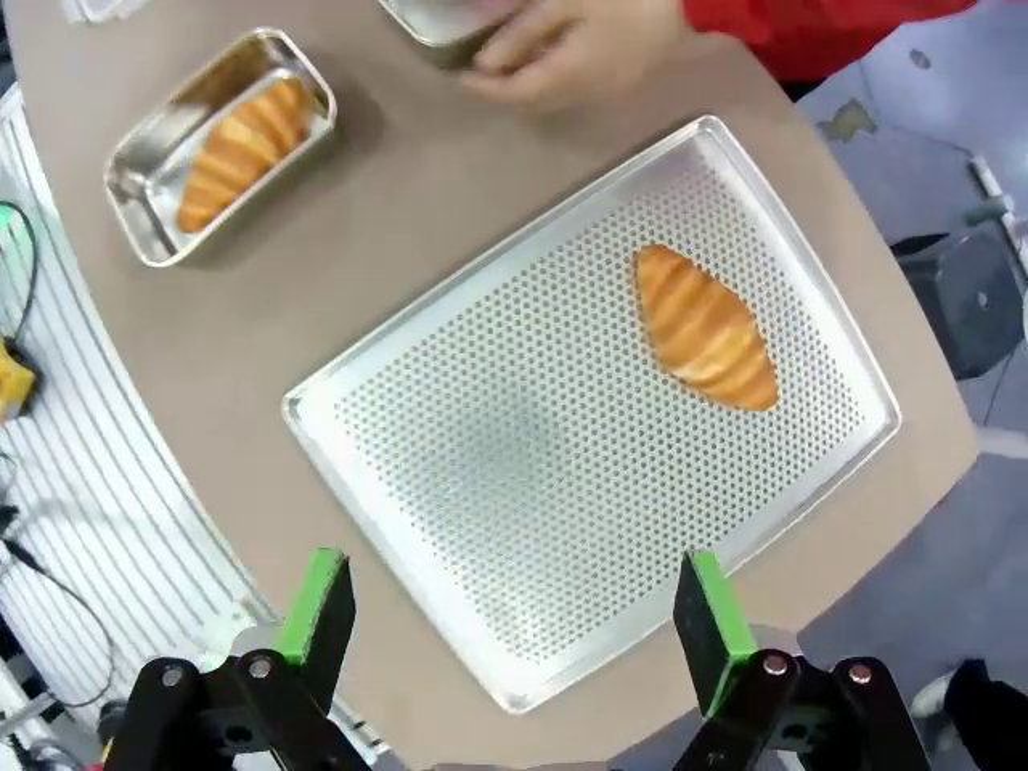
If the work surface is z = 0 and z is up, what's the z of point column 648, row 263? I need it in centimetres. Approx. 2.5 centimetres.
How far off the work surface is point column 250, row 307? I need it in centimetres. Approx. 0.0 centimetres.
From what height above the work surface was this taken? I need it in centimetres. Approx. 42.5 centimetres.
